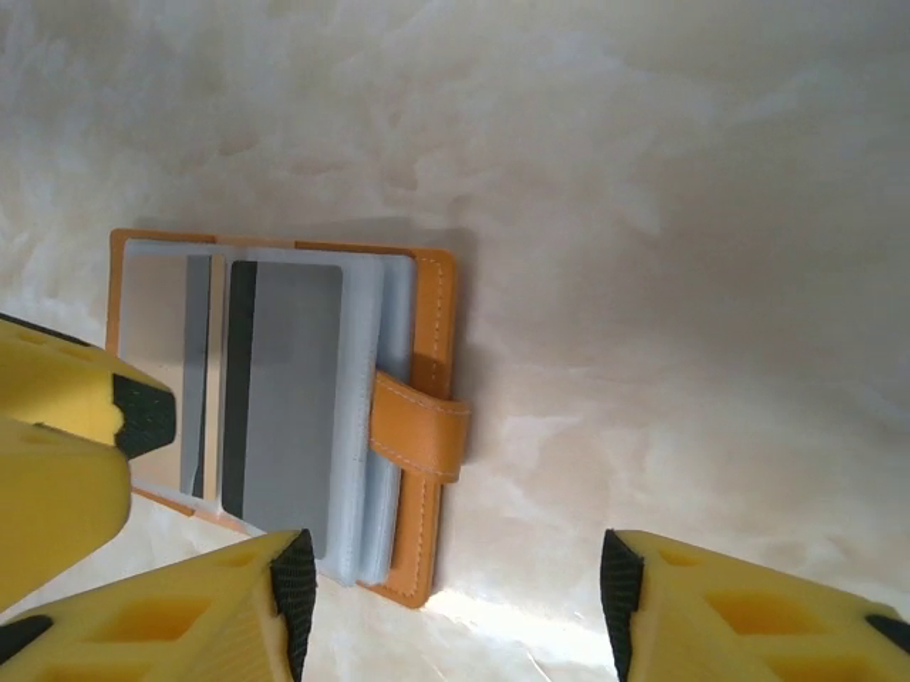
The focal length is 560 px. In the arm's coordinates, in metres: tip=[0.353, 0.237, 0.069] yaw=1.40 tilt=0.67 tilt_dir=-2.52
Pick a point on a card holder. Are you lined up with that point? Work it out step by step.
Card holder: pixel (434, 320)
Where the gripper would land if it went straight down: (569, 482)
Offset right in the image ≈ -0.034 m
Offset up in the image ≈ 0.043 m
Image right, in the arm's axes = (cos(yaw), sin(yaw)) = (cos(1.40), sin(1.40)) = (0.170, 0.985)
Image up, in the arm's axes = (-sin(yaw), cos(yaw)) = (-0.985, 0.170)
Move = offset right × image right + offset up × image up = -0.034 × (0.170, 0.985) + 0.043 × (-0.985, 0.170) = (-0.048, -0.026) m
New position = tip + move = (0.353, 0.237) + (-0.048, -0.026) = (0.305, 0.211) m
Distance to move = √((-0.048)² + (-0.026)²) = 0.055 m
Lined up (within 0.02 m)? 0.055 ≥ 0.02, so no
